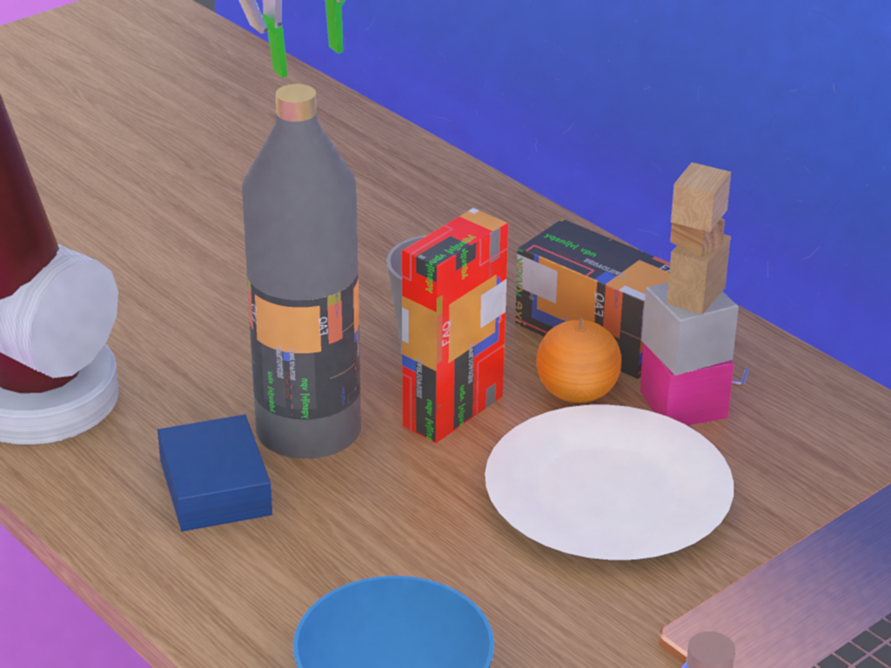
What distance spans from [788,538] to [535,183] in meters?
0.698

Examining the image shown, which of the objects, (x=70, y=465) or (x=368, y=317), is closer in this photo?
(x=70, y=465)

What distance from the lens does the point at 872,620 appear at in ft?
4.690

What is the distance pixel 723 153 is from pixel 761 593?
56.3 centimetres

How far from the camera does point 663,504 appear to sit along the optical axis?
155.0 centimetres

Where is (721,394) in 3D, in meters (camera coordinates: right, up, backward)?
(0.230, -0.050, -1.635)

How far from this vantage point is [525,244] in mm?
1724

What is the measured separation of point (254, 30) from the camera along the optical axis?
2.436 m

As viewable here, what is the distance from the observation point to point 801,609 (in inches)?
56.65

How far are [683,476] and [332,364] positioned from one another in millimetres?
295

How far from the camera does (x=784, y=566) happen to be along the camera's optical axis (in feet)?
4.849

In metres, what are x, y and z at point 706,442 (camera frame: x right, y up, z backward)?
(0.212, -0.088, -1.598)

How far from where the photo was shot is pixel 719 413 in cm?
164.6

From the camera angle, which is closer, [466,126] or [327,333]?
[327,333]

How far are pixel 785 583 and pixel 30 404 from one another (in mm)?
621

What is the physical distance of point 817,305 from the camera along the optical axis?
1.859 m

